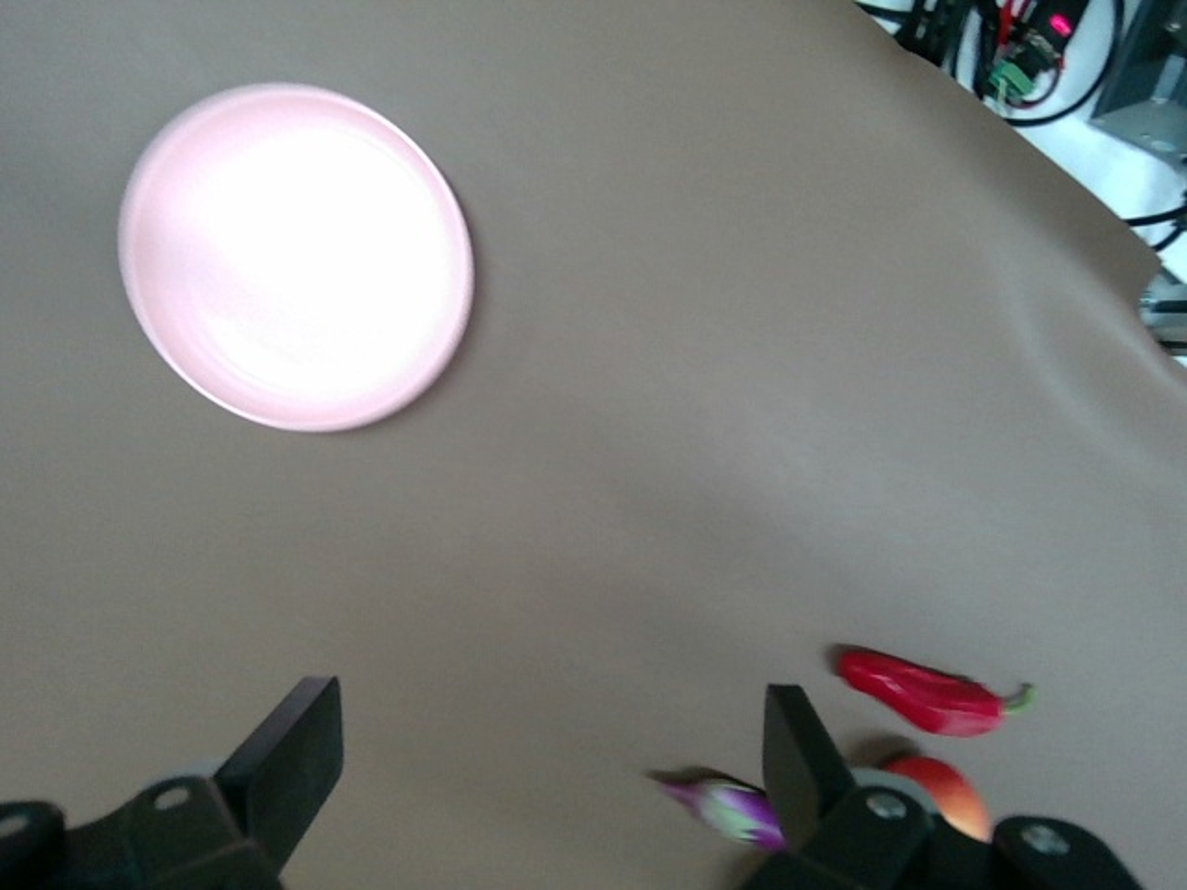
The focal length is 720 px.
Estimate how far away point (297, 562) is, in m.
0.484
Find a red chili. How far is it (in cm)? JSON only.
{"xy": [941, 703], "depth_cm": 53.4}
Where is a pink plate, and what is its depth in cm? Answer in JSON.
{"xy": [299, 267], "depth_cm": 44.5}
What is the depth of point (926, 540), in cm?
54.5
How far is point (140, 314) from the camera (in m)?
0.419
